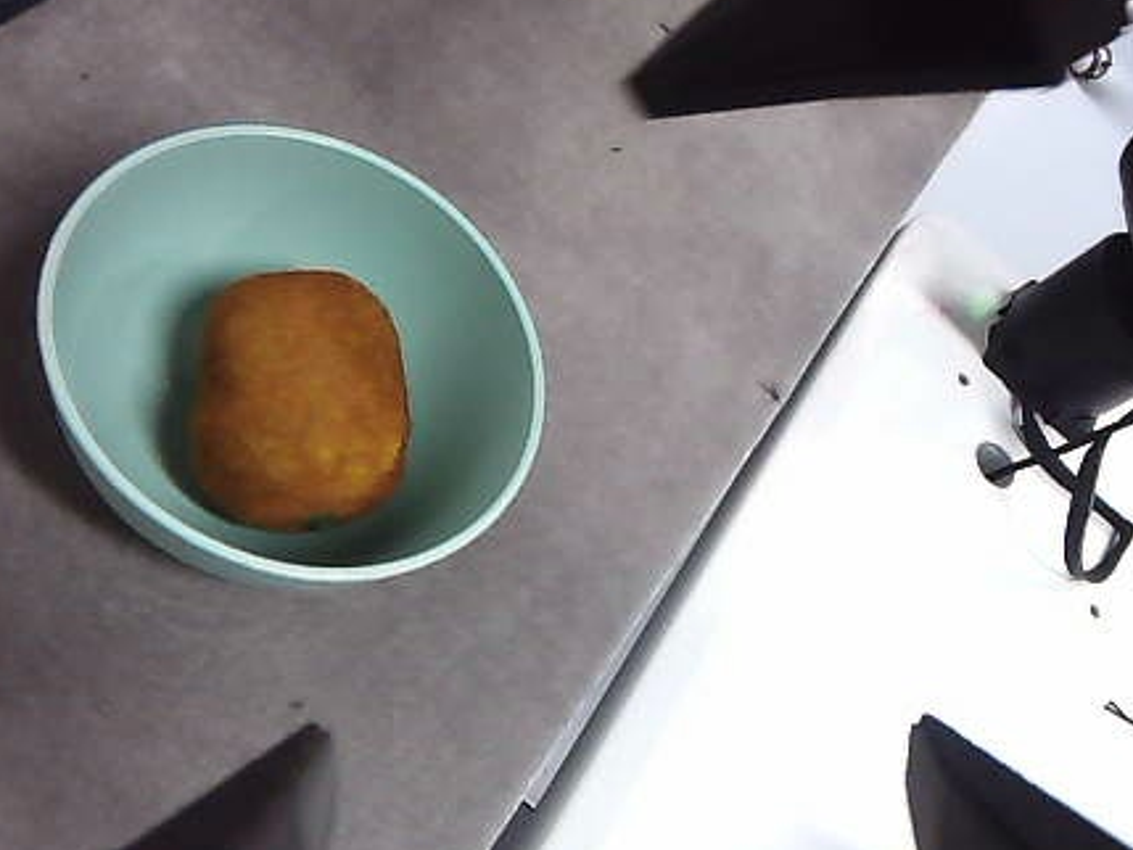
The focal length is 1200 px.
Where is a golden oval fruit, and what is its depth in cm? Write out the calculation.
Pixel: (299, 397)
Edges: (284, 274), (307, 529)
Size in the image = sqrt((307 - 284)**2 + (529 - 274)**2) = 256 px
Physical size ~ 6.5 cm
Distance = focal length * physical size / size in the image = 1200 * 6.5 / 256 = 30.5 cm
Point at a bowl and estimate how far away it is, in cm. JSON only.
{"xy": [455, 310], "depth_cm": 32.8}
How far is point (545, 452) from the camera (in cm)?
37.6
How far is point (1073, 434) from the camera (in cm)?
49.1
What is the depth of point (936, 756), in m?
0.111
